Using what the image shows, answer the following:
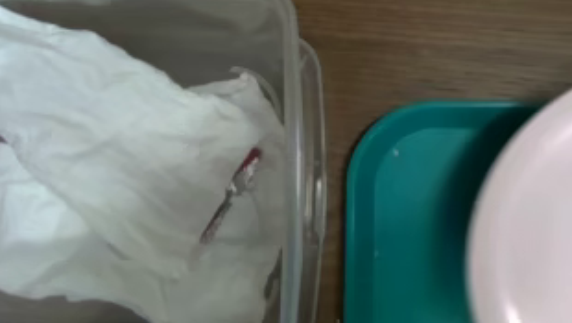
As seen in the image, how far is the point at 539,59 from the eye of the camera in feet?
1.084

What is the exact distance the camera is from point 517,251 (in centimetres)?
28.0

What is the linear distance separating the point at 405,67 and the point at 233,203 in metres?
0.123

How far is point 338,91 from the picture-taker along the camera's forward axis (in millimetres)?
348

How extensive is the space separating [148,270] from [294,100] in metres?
0.123

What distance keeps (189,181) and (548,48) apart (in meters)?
0.213

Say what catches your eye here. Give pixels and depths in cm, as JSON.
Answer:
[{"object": "crumpled napkin", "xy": [95, 179], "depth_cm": 31.4}]

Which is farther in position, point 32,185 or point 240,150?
point 32,185

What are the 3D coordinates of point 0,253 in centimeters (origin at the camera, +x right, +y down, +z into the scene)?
(-14.4, 4.8, 34.4)

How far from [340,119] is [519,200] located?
115 millimetres

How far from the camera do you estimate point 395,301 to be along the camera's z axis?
333mm

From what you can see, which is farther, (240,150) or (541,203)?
(240,150)

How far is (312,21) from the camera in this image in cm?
35.3

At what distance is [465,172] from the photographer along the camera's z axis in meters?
0.330

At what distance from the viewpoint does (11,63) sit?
0.313 meters

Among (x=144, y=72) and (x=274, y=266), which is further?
(x=274, y=266)

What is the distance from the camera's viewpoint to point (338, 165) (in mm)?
345

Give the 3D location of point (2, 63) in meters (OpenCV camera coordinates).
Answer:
(-0.130, -0.045, 0.314)
